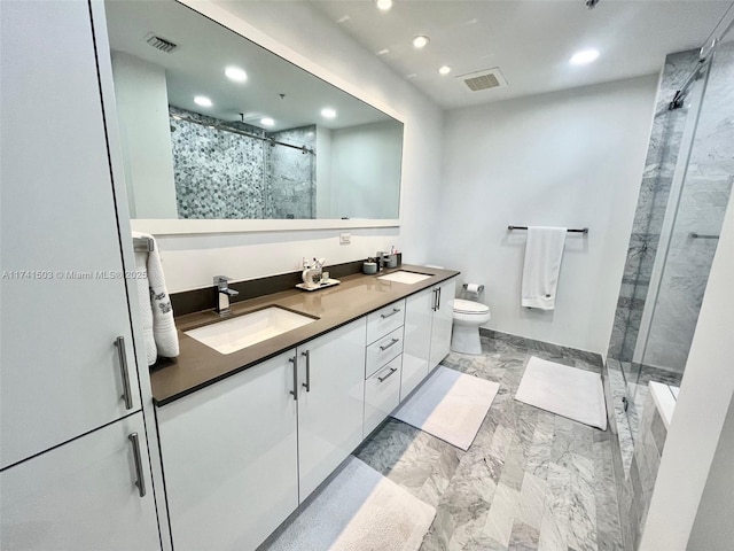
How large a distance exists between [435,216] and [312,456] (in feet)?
8.70

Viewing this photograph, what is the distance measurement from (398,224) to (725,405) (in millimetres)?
2150

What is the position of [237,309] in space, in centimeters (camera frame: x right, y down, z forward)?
(-63, 16, 145)

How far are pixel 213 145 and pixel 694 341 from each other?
2112 millimetres

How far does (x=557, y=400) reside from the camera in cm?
222

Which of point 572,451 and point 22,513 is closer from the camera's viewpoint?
point 22,513

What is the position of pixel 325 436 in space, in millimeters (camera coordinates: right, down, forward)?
(-185, 711, 1318)

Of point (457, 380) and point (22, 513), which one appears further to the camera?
point (457, 380)

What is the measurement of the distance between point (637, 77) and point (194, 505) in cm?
366

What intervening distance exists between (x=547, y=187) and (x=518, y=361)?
1610 mm

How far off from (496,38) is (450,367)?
241 centimetres

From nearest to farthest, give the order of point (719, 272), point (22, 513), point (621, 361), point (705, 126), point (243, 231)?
point (22, 513) → point (719, 272) → point (243, 231) → point (705, 126) → point (621, 361)

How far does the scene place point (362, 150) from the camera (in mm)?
2373

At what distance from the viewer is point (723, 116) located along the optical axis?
175 cm

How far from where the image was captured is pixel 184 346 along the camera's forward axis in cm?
103

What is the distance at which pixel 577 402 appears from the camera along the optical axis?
2201 millimetres

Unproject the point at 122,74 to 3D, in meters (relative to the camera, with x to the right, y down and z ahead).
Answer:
(-0.92, -0.75, 1.12)

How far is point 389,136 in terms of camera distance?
246cm

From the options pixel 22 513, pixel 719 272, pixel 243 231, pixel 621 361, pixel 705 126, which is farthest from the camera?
pixel 621 361

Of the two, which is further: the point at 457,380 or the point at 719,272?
the point at 457,380

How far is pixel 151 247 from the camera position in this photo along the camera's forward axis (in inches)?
32.9

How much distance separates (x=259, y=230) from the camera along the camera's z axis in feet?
5.25

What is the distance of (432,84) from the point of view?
2508 mm
